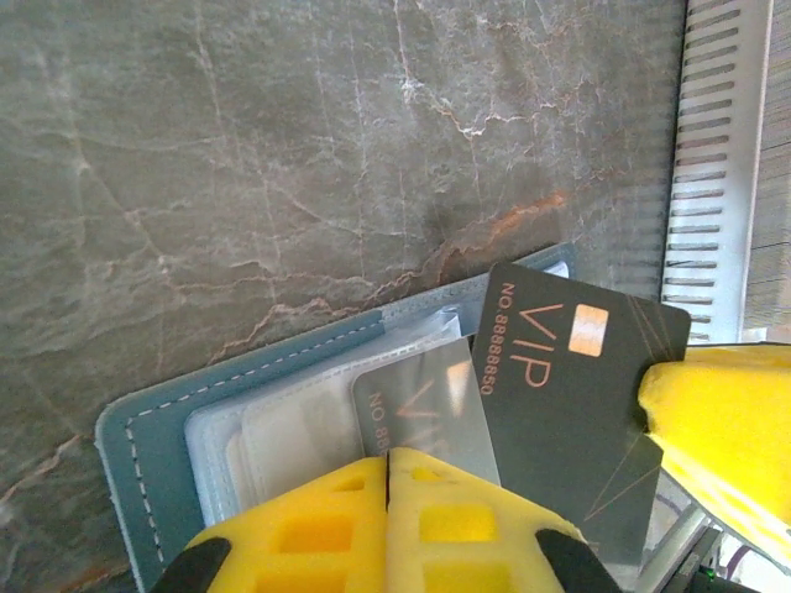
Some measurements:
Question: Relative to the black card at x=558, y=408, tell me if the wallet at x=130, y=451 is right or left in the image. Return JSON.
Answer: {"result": "left"}

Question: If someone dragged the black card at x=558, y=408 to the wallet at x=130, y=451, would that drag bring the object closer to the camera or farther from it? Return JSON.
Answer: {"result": "closer"}

